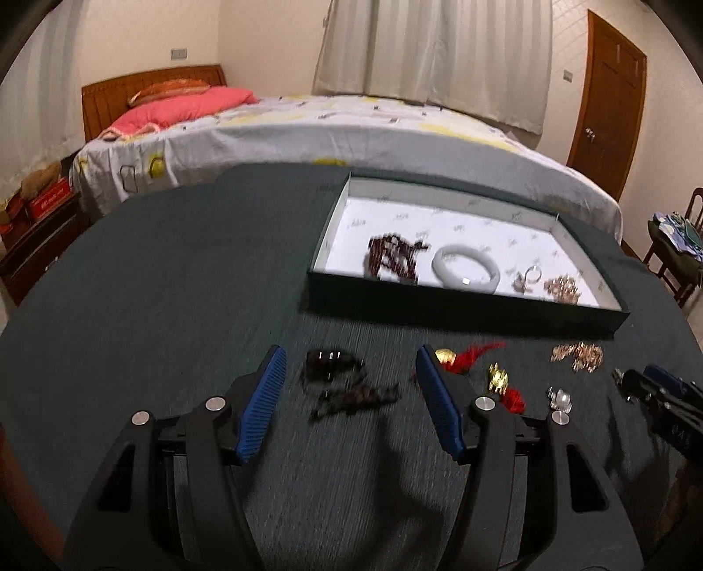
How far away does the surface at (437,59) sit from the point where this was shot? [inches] 50.0
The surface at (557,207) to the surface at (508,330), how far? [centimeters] 53.3
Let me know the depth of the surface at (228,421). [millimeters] 65
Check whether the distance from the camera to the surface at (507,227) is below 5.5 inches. no
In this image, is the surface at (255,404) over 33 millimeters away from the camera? yes
